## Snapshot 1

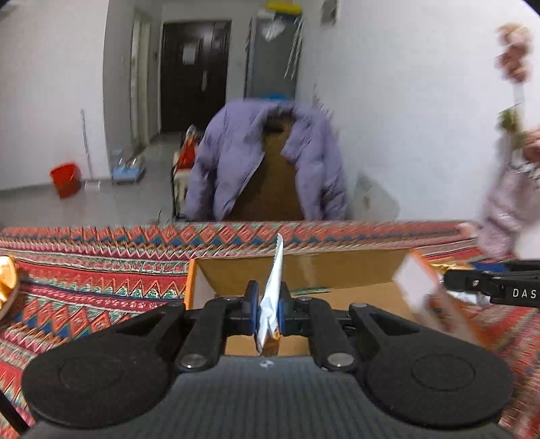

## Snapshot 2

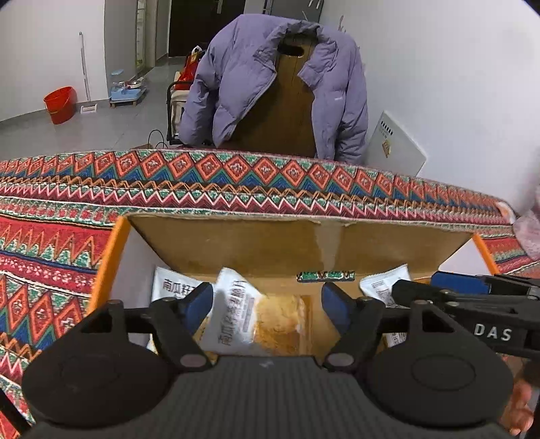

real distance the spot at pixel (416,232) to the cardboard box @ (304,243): 0.1m.
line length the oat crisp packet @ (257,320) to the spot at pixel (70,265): 0.2m.
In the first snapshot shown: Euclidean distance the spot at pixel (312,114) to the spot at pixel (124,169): 2.1m.
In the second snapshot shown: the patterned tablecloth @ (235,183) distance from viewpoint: 0.3m.
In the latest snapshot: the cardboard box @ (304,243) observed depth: 0.2m.
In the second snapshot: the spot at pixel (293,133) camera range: 0.9m.
